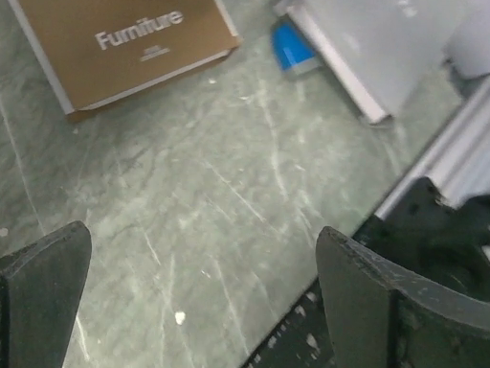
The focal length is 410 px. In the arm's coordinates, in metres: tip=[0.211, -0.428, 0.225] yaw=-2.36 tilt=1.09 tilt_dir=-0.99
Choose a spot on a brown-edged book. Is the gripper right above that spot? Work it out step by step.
Brown-edged book: pixel (120, 34)
Going straight down, the gripper lands at: (119, 243)
Gap right in the picture: about -0.013 m
Gap up in the picture: about 0.163 m
Picture right, in the arm's axes = (cos(yaw), sin(yaw)) = (cos(-2.36), sin(-2.36)) = (-0.710, -0.704)
Picture up, in the arm's axes = (-sin(yaw), cos(yaw)) = (0.704, -0.710)
Move = gap right * picture right + gap up * picture up = -0.013 * (-0.710, -0.704) + 0.163 * (0.704, -0.710) = (0.124, -0.107) m
Goal = tip + move = (0.211, -0.428) + (0.124, -0.107) = (0.335, -0.535) m
Distance to move = sqrt(0.124^2 + (-0.107)^2) = 0.164 m
Lined up (within 0.02 m)? 0.164 >= 0.02, so no
